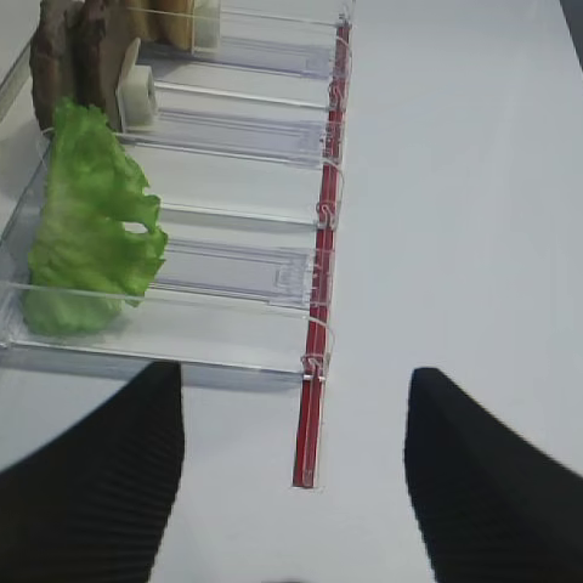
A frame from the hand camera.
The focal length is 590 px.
the red strip at pixel (318, 351) fingertip range - 20.0cm
